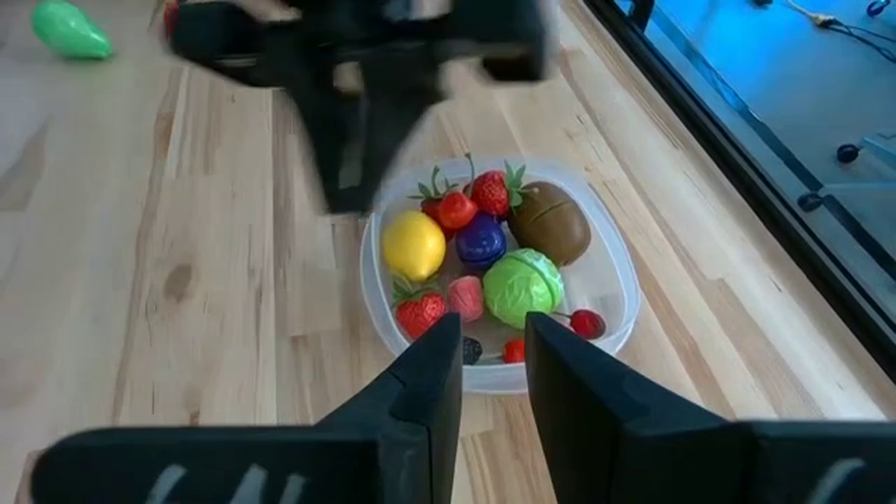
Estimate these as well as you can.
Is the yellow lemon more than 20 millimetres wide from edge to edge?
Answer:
Yes
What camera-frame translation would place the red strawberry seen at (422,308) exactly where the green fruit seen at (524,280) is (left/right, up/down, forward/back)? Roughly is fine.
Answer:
65 millimetres to the right, then 18 millimetres up, then 3 millimetres forward
